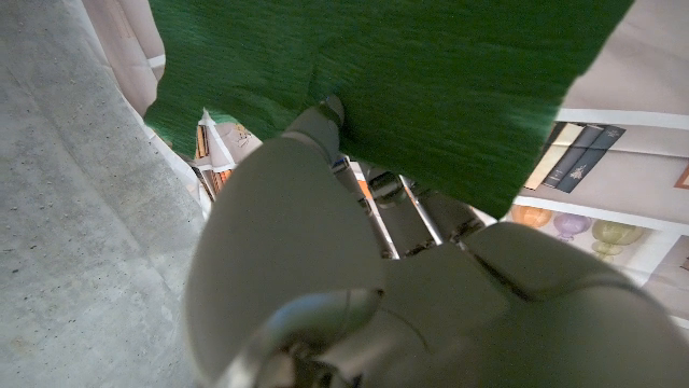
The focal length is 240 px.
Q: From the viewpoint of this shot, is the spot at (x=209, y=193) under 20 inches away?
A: no
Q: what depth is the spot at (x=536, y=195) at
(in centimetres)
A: 40.0 centimetres
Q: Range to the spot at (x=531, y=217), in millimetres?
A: 417 millimetres
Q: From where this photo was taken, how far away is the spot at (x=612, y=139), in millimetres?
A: 327 millimetres
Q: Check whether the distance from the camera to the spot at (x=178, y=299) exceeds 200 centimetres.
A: no
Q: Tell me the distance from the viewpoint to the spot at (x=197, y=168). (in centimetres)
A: 83.0 centimetres
